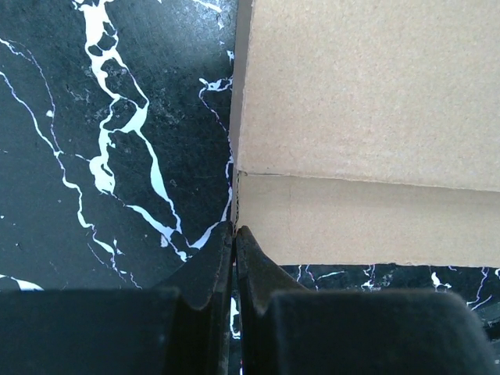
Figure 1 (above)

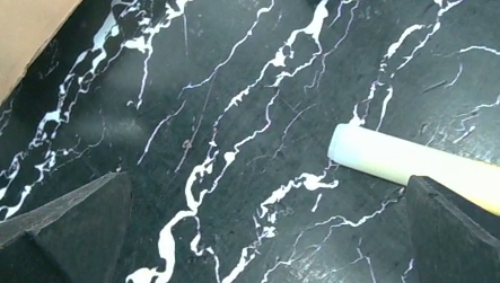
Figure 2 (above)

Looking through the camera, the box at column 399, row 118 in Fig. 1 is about 18.0 centimetres away.
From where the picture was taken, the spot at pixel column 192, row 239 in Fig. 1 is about 19.2 centimetres away.
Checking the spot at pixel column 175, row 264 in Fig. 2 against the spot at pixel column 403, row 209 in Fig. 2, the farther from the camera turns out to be the spot at pixel column 175, row 264 in Fig. 2.
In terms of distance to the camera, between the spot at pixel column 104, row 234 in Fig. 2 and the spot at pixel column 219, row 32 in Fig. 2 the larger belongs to the spot at pixel column 219, row 32 in Fig. 2.
